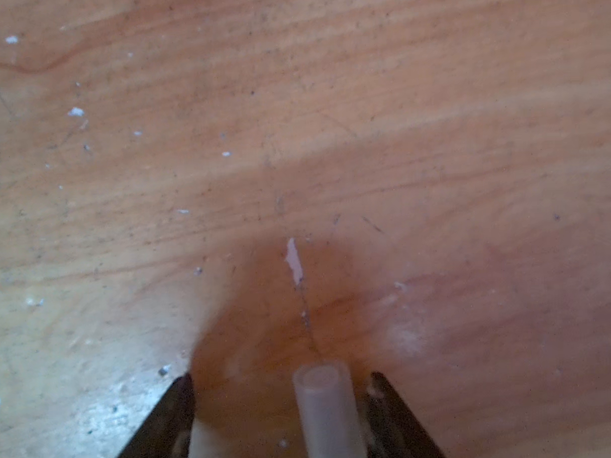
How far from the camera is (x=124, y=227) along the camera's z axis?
94 mm

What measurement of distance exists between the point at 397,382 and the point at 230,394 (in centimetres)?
4.8

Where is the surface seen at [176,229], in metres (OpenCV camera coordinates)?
(-0.038, 0.000, 0.095)

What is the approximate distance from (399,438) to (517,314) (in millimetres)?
53

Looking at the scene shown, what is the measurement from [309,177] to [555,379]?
8.8cm

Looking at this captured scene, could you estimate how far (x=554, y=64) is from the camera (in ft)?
0.316

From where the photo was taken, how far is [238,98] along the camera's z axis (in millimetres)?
92

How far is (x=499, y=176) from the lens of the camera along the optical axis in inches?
3.89

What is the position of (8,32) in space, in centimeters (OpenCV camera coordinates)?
(-8.6, -5.3, 8.7)

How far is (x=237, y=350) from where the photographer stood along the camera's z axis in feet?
0.327

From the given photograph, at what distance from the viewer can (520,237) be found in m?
0.101

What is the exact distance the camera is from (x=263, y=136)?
0.094 metres

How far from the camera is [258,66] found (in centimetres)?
9.2

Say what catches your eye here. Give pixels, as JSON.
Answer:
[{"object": "clear pen cap", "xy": [324, 424]}]
